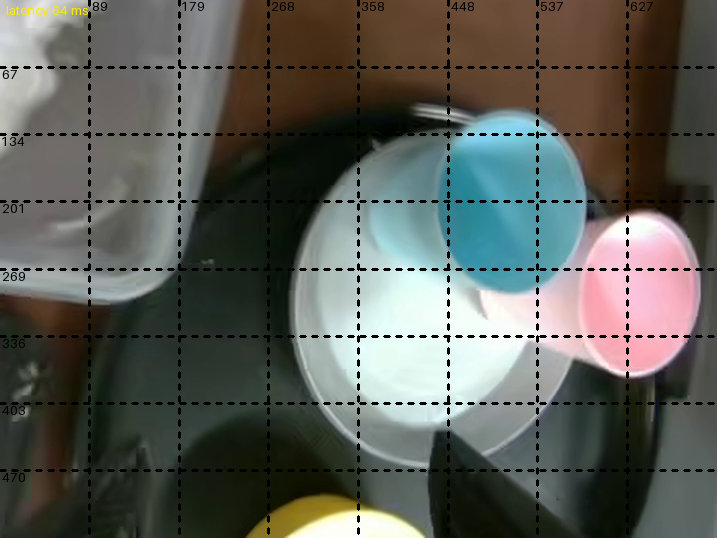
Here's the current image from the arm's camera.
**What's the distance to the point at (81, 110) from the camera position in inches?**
9.5 in

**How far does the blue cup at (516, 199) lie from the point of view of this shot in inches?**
10.2 in

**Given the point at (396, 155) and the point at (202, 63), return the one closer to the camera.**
the point at (202, 63)

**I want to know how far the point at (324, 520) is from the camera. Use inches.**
9.9 in

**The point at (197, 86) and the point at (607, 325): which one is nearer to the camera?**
the point at (197, 86)

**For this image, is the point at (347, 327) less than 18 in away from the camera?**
yes

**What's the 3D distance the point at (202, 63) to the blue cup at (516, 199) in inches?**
6.1 in

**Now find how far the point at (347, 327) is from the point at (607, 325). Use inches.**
5.1 in

